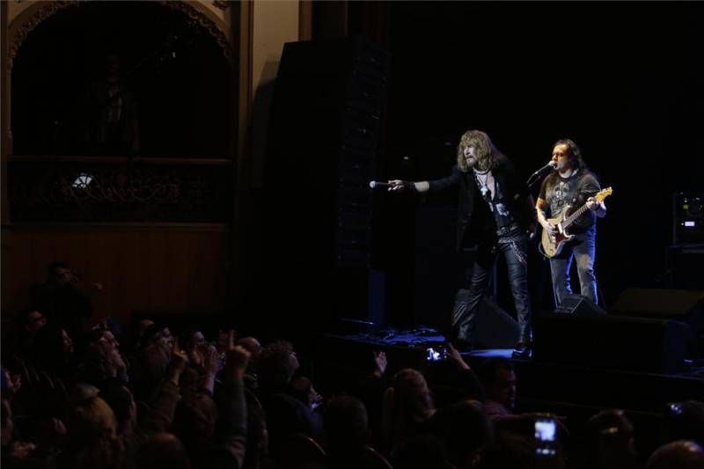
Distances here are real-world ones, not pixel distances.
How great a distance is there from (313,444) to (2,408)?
133cm

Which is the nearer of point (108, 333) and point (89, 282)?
point (108, 333)

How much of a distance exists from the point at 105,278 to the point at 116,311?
1.11 feet

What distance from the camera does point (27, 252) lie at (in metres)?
10.9

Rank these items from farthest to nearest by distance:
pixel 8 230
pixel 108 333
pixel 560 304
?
1. pixel 8 230
2. pixel 560 304
3. pixel 108 333

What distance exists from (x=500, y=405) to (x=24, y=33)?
7.02 m

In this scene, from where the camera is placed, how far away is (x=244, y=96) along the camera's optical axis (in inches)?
441

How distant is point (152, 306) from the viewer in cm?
1117

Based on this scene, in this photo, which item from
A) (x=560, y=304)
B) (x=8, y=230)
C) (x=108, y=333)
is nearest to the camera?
(x=108, y=333)

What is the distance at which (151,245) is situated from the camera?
11164 millimetres

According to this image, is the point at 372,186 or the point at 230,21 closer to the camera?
the point at 372,186

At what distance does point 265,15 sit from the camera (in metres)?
11.2

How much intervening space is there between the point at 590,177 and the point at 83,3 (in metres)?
5.44

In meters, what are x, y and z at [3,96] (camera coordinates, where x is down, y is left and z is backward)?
(-1.34, 3.38, -10.98)

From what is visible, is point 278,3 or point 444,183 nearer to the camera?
point 444,183

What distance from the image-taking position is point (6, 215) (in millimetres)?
10828

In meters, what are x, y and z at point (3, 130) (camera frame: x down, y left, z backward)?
(-1.00, 3.34, -10.85)

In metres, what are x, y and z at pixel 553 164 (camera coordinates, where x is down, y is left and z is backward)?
(-0.54, -1.58, -8.84)

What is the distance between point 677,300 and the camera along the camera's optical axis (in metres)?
7.89

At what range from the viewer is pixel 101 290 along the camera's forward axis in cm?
1103

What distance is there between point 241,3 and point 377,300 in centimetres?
339

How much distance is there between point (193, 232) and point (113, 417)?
6851 millimetres

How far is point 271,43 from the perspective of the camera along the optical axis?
36.8 ft
